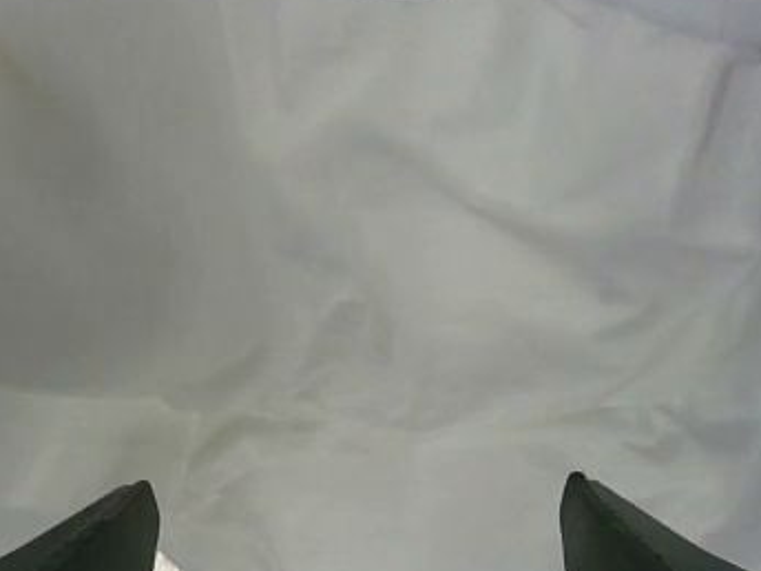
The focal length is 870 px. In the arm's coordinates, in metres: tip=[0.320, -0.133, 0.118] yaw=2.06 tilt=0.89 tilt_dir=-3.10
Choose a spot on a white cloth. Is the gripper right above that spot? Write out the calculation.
White cloth: at (348, 264)
Where the gripper would land: (178, 426)
Gap right in the picture ≈ 0.053 m
Gap up in the picture ≈ 0.045 m
Picture right, in the arm's axes = (cos(yaw), sin(yaw)) = (cos(2.06), sin(2.06)) = (-0.470, 0.883)
Picture up, in the arm's axes = (-sin(yaw), cos(yaw)) = (-0.883, -0.470)
Move = gap right × picture right + gap up × picture up = 0.053 × (-0.470, 0.883) + 0.045 × (-0.883, -0.470) = (-0.065, 0.026) m
Target = tip + move = (0.320, -0.133) + (-0.065, 0.026) = (0.255, -0.107) m
Distance to move = √((-0.065)² + 0.026²) = 0.070 m
Lined up (within 0.02 m)? 0.070 ≥ 0.02, so no
